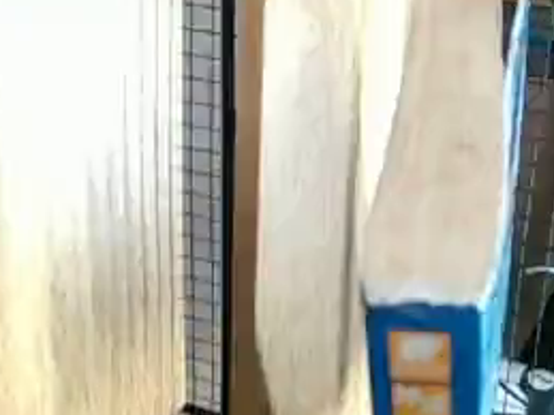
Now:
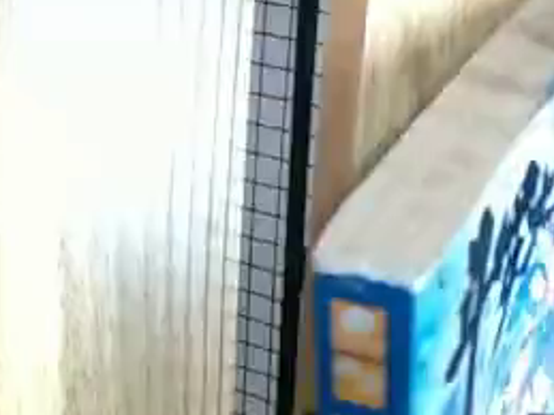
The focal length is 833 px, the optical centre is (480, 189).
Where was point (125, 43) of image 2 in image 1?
out of view
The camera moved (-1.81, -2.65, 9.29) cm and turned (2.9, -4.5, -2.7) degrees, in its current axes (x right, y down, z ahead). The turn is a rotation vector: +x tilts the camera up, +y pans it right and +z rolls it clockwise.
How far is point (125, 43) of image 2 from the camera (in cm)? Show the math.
Match in image 1: out of view, so can't triangulate
Estimated depth ≈ 28.3 cm
